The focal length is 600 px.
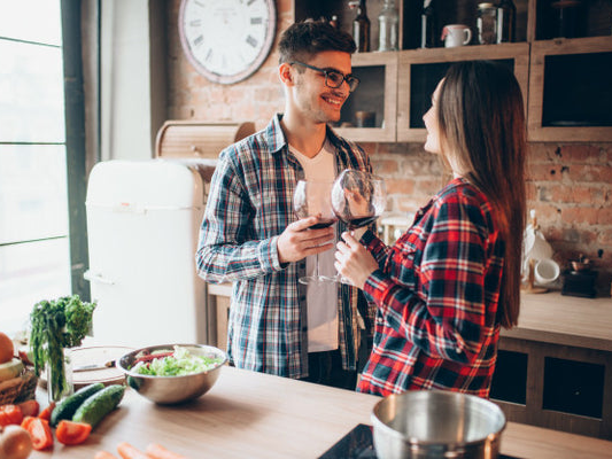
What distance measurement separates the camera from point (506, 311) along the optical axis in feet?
4.17

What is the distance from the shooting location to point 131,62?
3.60 metres

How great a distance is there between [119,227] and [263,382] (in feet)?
5.95

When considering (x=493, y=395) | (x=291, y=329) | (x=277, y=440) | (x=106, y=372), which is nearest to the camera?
(x=277, y=440)

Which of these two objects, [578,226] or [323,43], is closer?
[323,43]

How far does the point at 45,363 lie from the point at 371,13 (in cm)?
246

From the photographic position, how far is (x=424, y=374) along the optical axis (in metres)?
1.28

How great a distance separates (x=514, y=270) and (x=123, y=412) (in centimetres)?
88

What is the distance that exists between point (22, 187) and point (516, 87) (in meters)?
2.93

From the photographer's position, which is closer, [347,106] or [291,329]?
[291,329]

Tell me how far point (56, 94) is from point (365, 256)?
2.88m

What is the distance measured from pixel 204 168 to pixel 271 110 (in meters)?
0.68

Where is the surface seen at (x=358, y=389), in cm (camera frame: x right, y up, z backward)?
(13, -38, -143)

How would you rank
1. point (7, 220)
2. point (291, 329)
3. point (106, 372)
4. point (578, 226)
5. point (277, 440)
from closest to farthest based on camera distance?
point (277, 440), point (106, 372), point (291, 329), point (578, 226), point (7, 220)

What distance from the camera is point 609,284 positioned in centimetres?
274

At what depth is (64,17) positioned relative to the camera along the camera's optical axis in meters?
3.55

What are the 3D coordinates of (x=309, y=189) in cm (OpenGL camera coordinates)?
(1, 9, -140)

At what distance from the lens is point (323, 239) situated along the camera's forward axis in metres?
1.50

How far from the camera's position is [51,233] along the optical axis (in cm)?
357

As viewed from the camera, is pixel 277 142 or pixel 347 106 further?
pixel 347 106

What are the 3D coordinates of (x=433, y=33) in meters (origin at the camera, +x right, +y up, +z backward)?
(0.59, 0.91, -2.76)

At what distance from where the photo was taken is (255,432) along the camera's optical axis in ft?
3.89

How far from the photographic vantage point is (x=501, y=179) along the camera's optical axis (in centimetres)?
122
